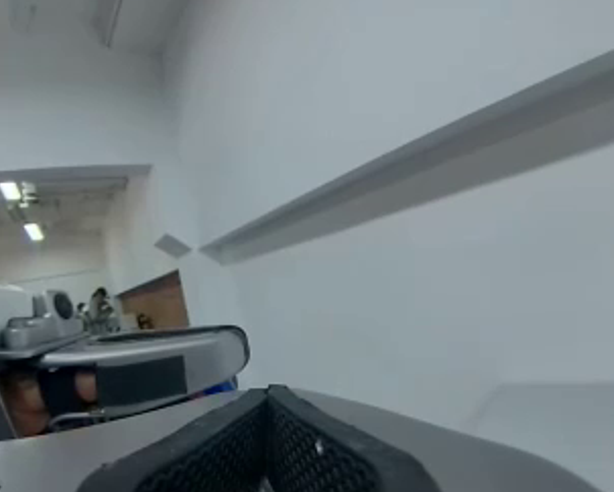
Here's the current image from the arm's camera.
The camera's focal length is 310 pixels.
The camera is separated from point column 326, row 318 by 113.9 cm.
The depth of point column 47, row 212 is 339.8 cm.
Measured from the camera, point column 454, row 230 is 77.3 cm away.
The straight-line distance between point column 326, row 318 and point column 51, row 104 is 182.6 cm.
